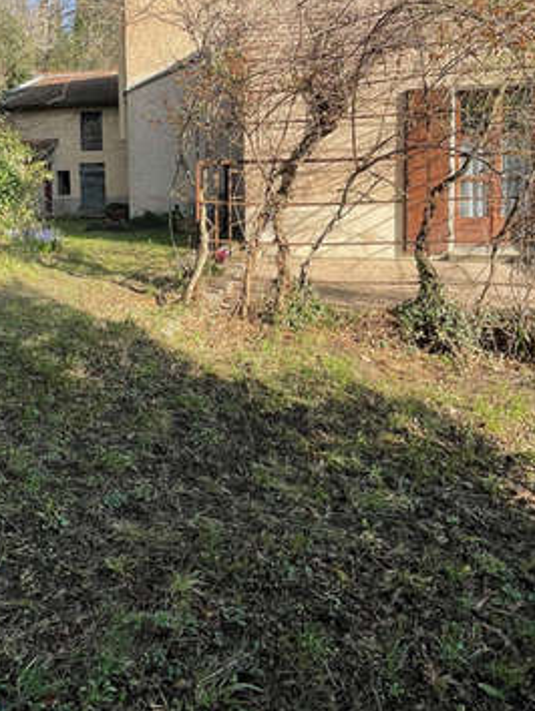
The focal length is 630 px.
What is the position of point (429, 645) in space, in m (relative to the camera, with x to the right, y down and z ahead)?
(0.47, 0.86, 2.21)

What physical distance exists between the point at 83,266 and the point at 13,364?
4205 mm

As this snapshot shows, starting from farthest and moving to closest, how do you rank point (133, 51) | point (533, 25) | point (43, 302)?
point (133, 51) → point (43, 302) → point (533, 25)

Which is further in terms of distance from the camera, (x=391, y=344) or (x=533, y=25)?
(x=391, y=344)

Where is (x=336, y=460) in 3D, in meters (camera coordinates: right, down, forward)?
(0.31, 0.48, 3.35)

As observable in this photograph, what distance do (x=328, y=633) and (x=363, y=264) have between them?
620 cm

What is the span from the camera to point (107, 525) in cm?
261

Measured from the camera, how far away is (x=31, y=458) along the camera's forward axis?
300 cm

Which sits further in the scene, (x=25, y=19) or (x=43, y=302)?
(x=25, y=19)

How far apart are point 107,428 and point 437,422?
189cm

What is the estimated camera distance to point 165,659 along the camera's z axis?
6.55ft

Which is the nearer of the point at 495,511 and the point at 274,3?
the point at 495,511

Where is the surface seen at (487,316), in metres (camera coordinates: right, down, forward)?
(1.62, -0.37, 5.09)

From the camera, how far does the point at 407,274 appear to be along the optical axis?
7660mm

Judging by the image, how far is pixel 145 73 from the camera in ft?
43.7

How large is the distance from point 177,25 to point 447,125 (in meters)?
2.49

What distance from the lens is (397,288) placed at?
23.1 ft

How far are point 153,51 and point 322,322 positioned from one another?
1050cm

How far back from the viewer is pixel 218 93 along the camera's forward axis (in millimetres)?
5114

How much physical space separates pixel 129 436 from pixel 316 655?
1.62 meters

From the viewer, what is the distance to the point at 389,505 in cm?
299

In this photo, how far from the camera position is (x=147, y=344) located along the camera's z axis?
490 centimetres

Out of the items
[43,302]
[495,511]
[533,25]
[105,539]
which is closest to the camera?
[105,539]
